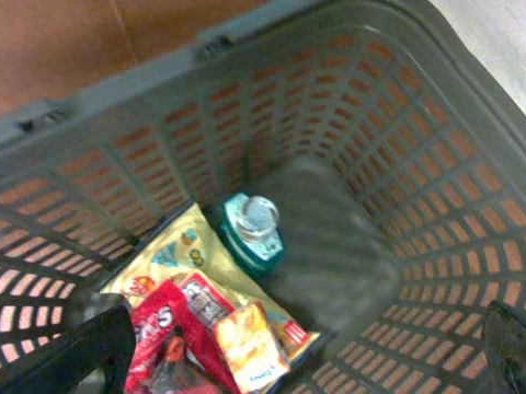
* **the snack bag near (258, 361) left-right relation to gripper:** Left
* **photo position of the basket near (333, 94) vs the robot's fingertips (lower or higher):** Higher
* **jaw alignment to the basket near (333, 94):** 23 mm right / 8 mm up
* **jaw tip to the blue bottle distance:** 212 mm
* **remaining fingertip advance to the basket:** 298 mm
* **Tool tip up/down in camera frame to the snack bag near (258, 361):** Down
